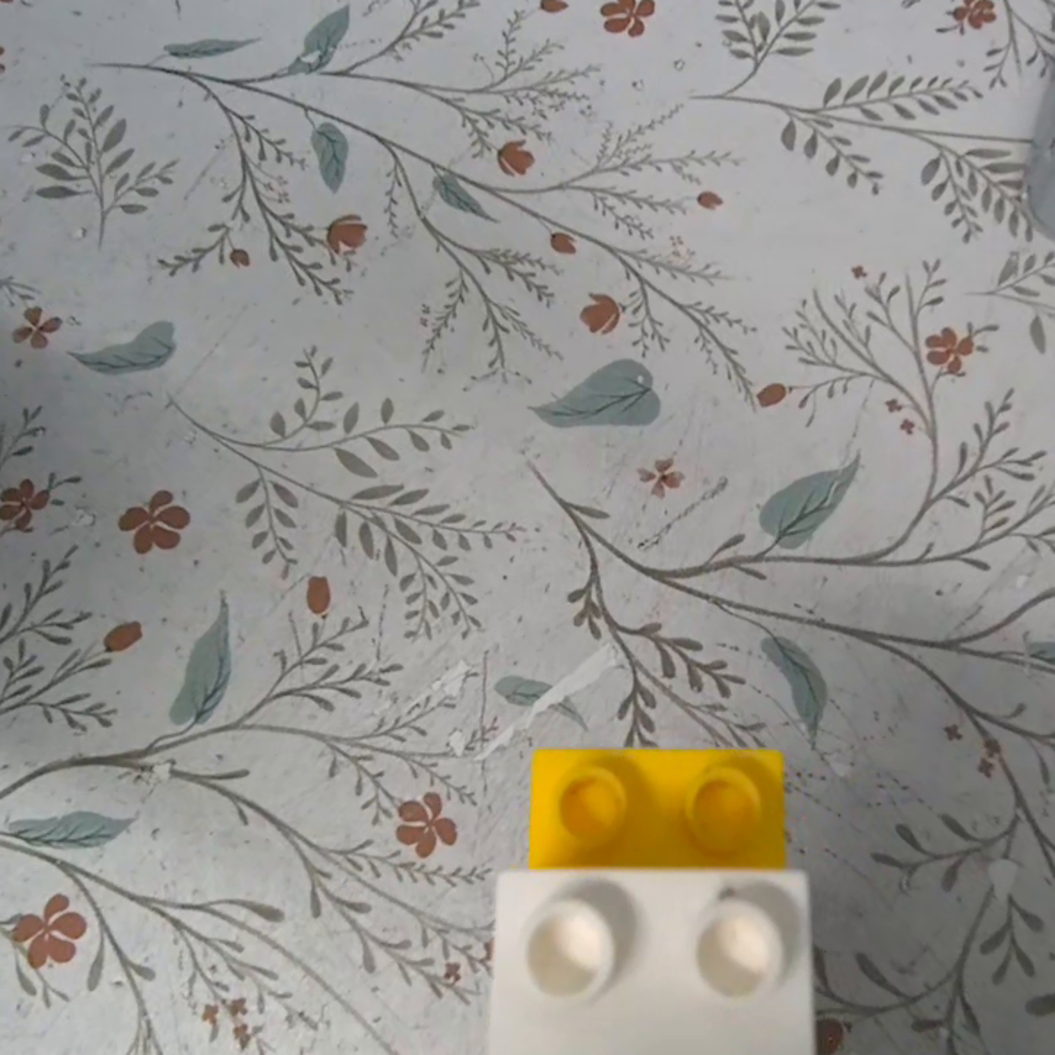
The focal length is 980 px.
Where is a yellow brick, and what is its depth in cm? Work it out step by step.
Position in the image: (655, 807)
Endpoints: (531, 808), (786, 808)
Size in pixels = 786 - 531 = 255 px
True size ~ 2.7 cm
Distance = focal length * true size / size in pixels = 980 * 2.7 / 255 = 10.4 cm
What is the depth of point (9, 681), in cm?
24.4
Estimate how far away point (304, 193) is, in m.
0.286
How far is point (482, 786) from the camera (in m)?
0.237
